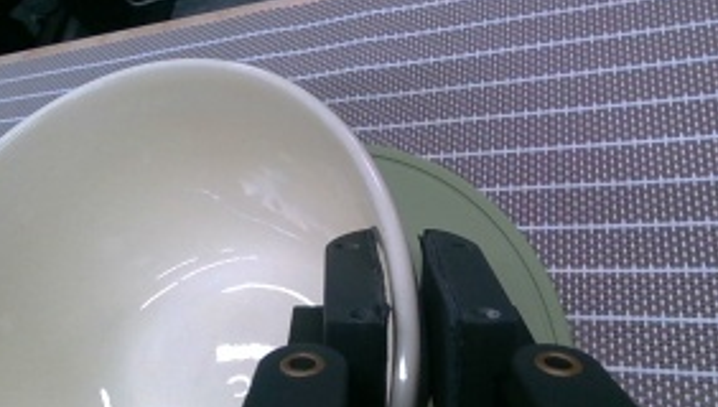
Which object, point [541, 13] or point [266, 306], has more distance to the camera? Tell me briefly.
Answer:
Point [541, 13] is further.
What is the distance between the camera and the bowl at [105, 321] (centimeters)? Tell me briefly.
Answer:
16.2 cm, roughly.
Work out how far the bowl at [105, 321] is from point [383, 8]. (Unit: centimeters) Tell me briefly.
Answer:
approx 14.8 cm
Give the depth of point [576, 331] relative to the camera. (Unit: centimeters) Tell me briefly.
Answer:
Estimated at 14.2 cm.
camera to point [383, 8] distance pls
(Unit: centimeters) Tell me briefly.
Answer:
About 21.5 cm.
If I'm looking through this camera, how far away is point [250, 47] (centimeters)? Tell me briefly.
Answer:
Estimated at 23.2 cm.
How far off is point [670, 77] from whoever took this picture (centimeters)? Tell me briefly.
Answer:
I'd say 16.3 cm.
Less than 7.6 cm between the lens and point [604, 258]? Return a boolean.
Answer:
false
